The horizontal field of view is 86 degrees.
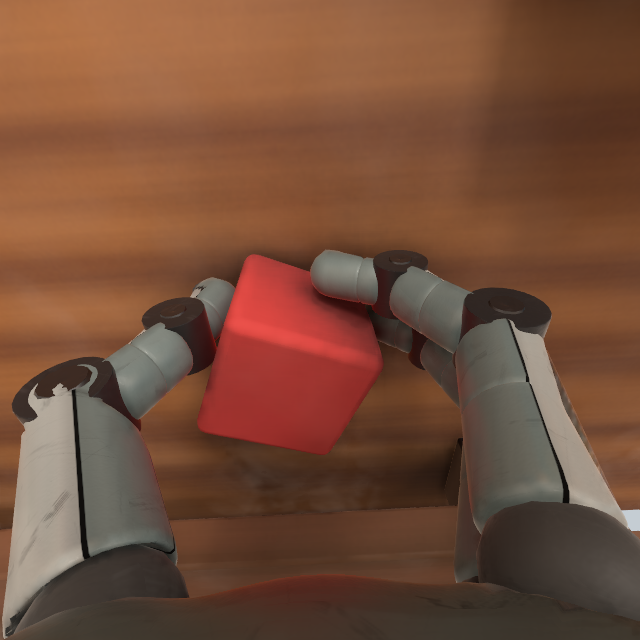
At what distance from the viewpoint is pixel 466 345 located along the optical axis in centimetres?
7.1

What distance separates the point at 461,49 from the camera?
0.328 ft

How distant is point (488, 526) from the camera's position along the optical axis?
0.143ft

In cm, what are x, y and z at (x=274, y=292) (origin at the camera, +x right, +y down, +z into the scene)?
(-1.5, -0.9, 11.1)

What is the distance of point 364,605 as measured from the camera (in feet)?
0.103

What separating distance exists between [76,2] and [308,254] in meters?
0.096

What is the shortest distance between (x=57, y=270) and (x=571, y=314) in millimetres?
220

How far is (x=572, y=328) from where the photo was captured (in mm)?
157

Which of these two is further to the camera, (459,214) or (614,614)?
(459,214)

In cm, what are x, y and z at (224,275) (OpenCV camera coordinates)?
(-3.9, -1.8, 13.9)

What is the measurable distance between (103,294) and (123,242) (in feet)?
0.090

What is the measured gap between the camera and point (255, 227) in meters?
0.128

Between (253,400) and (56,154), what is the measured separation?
4.13 inches

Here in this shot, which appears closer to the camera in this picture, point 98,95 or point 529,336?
point 529,336

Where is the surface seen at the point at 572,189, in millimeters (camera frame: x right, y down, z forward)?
(91, -47, 123)

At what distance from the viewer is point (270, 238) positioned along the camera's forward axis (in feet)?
0.428

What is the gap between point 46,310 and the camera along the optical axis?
146 mm

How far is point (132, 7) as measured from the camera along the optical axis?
3.68 inches

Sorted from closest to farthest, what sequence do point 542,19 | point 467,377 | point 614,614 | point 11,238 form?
point 614,614, point 467,377, point 542,19, point 11,238

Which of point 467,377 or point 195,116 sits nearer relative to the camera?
point 467,377

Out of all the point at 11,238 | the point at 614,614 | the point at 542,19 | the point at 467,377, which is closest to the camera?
the point at 614,614

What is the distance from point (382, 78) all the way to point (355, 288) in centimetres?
6.5

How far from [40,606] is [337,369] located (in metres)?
0.074
